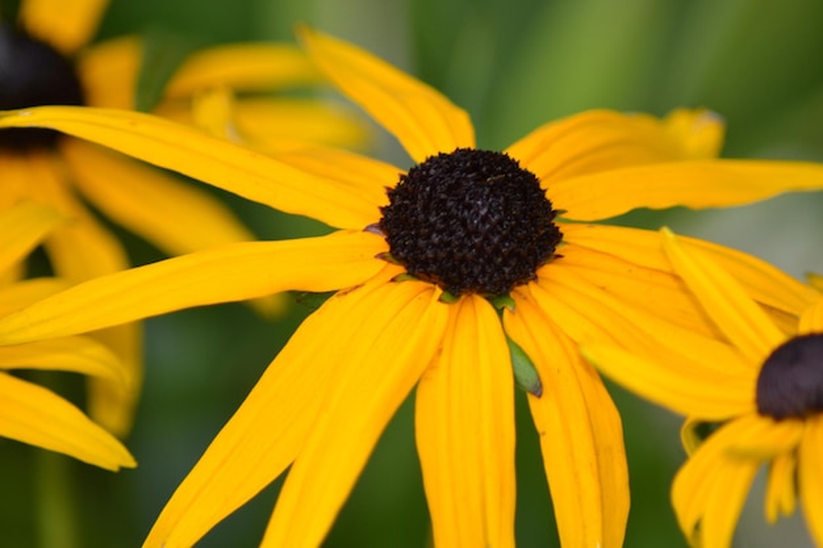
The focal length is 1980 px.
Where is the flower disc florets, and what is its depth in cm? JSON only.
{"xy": [471, 222], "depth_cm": 17.4}
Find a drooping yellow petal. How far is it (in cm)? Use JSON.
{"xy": [723, 255], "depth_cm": 17.7}
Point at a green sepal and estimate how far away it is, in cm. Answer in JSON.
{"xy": [525, 369], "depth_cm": 16.8}
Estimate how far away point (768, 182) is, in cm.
18.5
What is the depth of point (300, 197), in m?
0.18
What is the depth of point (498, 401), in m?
0.16
